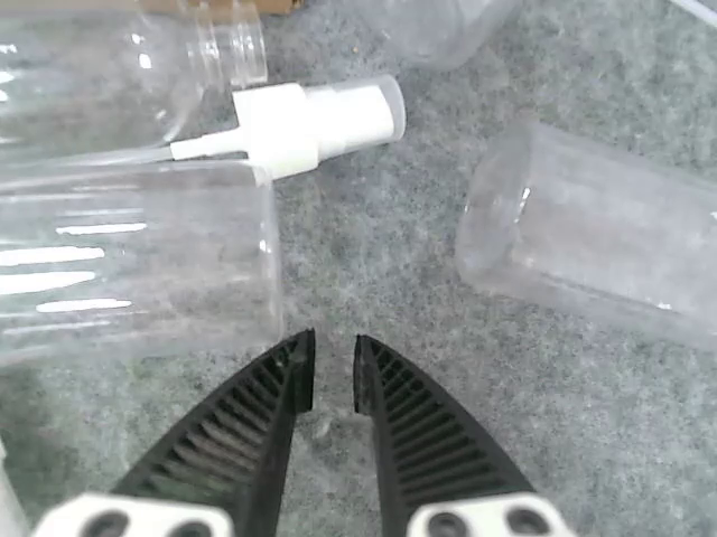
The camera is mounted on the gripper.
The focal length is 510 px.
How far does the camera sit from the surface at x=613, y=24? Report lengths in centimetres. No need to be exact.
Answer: 19 cm
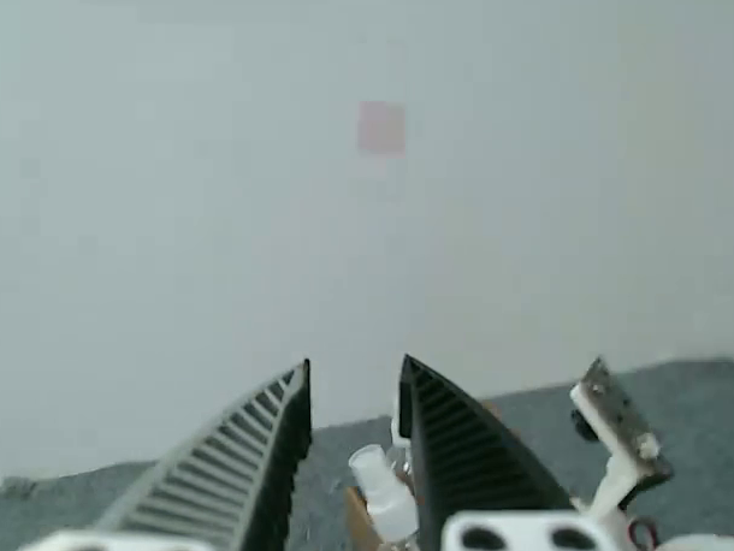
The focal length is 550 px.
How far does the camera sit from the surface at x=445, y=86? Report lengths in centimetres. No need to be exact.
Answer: 60 cm
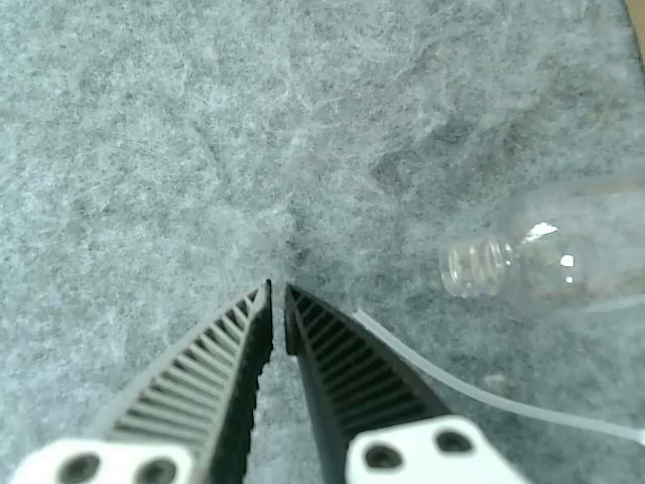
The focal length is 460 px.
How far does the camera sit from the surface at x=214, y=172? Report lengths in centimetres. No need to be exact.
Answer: 16 cm
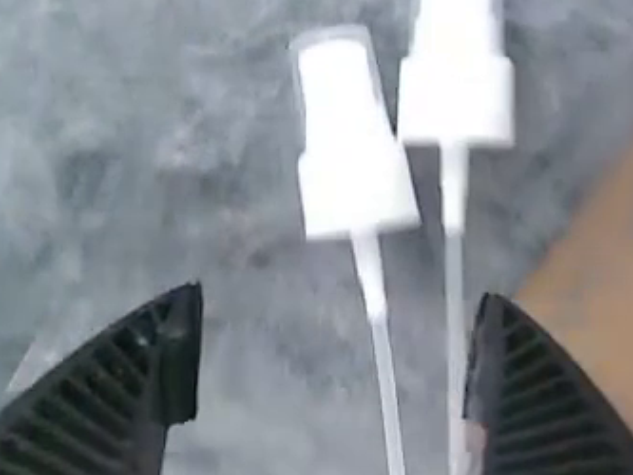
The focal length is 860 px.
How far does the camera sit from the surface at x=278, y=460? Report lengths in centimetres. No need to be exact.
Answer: 23 cm
